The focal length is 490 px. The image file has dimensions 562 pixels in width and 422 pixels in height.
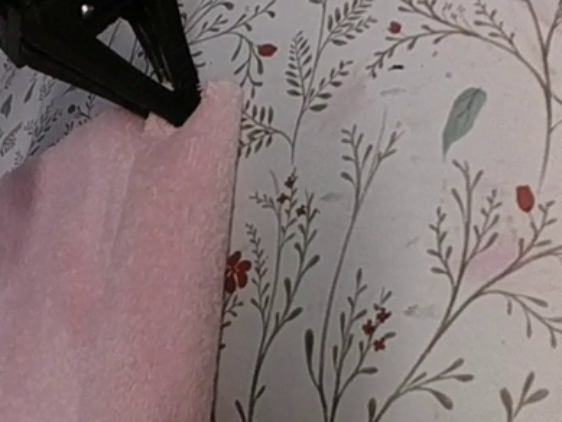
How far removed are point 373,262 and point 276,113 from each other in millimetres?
77

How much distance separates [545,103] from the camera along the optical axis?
0.448ft

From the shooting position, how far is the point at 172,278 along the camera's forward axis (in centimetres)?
15.8

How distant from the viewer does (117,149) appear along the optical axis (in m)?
0.201

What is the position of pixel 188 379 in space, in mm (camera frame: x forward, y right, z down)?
(144, -28, 52)

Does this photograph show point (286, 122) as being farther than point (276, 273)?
Yes

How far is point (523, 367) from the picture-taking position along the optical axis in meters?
0.113

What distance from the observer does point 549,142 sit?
13.2cm

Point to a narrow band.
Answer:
(187,263)

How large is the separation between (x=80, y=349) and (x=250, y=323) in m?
0.072

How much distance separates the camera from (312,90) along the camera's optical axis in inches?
7.44

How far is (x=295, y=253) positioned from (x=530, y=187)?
7.8 centimetres

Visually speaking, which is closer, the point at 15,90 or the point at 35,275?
the point at 35,275

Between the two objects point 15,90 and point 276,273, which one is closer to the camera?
point 276,273

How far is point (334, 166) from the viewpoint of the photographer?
6.67 inches

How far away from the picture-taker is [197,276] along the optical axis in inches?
6.35

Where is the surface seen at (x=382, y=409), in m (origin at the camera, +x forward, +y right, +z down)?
(0.128, 0.029, 0.055)

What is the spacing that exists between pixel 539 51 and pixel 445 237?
0.234ft
